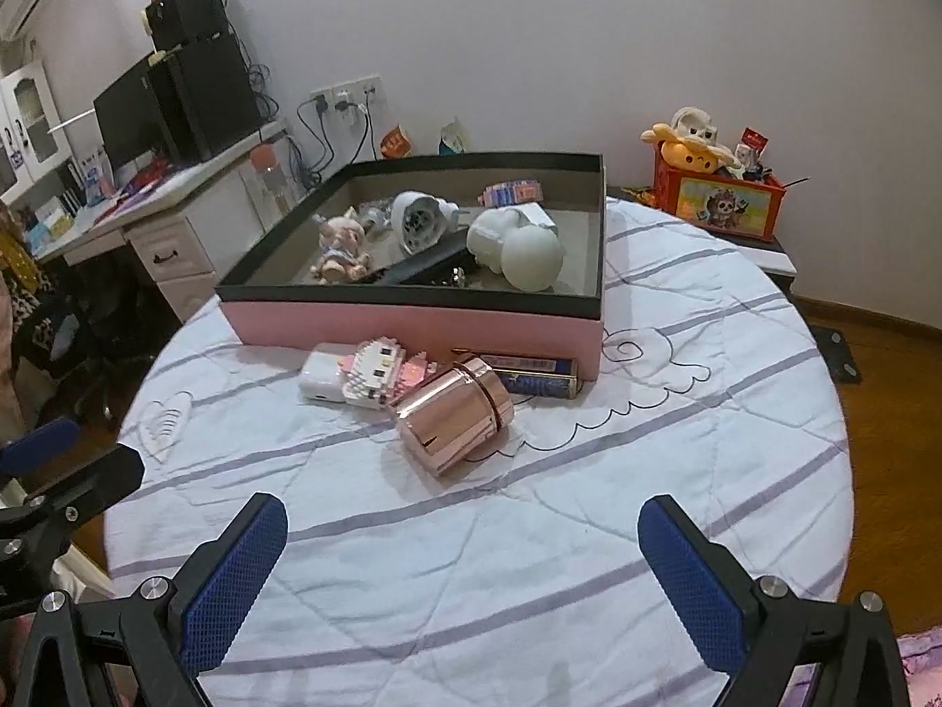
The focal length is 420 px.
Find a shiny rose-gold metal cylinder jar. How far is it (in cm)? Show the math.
Pixel: (450, 421)
Edge pixels: (407, 445), (502, 383)
Apparent span = √((502 - 407)² + (445 - 383)²) = 113 px
Actual span ≈ 5.6 cm
Distance from the camera = focal length · actual span / apparent span = 420 · 5.6 / 113 = 20.8 cm
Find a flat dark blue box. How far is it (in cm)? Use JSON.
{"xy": [532, 382], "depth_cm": 23.9}
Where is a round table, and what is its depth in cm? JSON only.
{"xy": [536, 594], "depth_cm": 16.8}
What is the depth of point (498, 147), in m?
1.109
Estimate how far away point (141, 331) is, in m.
1.468
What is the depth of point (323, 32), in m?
0.889
